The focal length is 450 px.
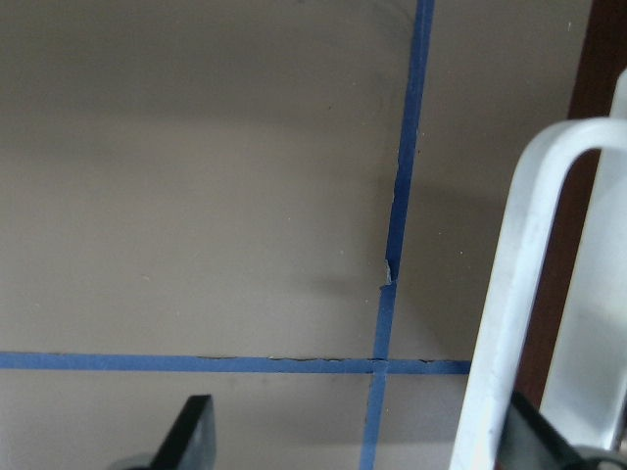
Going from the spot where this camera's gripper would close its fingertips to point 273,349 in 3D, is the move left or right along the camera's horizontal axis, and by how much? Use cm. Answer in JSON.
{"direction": "left", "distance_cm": 3.9}

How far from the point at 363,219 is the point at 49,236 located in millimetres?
174

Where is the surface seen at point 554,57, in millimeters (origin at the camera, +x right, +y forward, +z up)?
(140, 267, 104)

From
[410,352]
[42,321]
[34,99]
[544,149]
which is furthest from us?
[410,352]

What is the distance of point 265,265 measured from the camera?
0.266m

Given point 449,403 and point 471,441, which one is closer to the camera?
point 471,441

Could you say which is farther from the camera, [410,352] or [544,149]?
[410,352]

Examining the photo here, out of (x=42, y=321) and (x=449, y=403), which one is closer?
(x=42, y=321)

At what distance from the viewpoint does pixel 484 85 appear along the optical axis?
26.4 centimetres

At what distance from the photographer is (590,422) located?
16.5 cm

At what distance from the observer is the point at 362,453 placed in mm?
304

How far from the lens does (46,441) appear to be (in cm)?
26.7

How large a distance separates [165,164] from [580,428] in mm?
225

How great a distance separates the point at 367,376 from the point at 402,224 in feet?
0.332

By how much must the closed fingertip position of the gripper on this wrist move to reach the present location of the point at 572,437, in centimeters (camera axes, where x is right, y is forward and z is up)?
(8.5, 1.0, -1.7)

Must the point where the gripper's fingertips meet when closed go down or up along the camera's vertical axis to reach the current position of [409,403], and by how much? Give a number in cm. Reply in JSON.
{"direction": "down", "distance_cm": 5.5}

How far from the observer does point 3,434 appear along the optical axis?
262 mm

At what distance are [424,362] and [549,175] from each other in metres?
0.190

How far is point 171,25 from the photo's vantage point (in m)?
0.232

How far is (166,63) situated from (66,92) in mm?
52

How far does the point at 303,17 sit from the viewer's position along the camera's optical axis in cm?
24.1

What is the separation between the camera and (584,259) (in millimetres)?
170

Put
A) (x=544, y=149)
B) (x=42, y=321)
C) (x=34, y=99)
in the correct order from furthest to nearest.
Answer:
1. (x=42, y=321)
2. (x=34, y=99)
3. (x=544, y=149)

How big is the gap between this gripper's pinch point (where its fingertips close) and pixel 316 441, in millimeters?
157

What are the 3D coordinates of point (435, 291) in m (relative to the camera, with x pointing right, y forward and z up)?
(0.074, 0.287, -0.038)

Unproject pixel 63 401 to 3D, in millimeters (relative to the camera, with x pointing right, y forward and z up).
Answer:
(-150, 264, -99)

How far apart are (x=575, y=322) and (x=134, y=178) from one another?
8.62 inches
